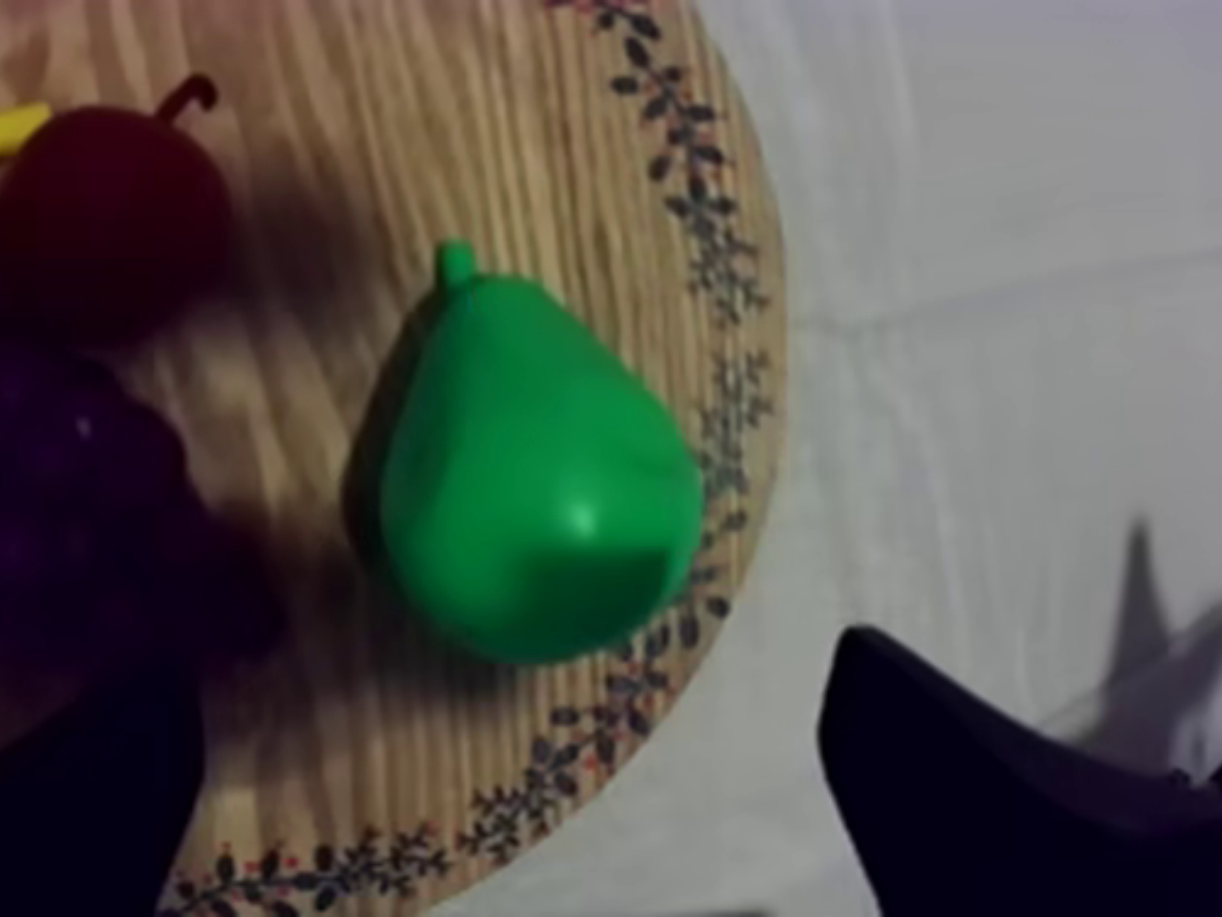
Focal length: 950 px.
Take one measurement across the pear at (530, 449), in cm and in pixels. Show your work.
Physical size ≈ 6.9 cm
Opposite edges: (396, 591), (618, 358)
Size in pixels = √((618 - 396)² + (591 - 358)²) = 322 px
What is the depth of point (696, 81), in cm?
23.9
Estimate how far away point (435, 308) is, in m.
0.23
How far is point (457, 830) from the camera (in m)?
0.24
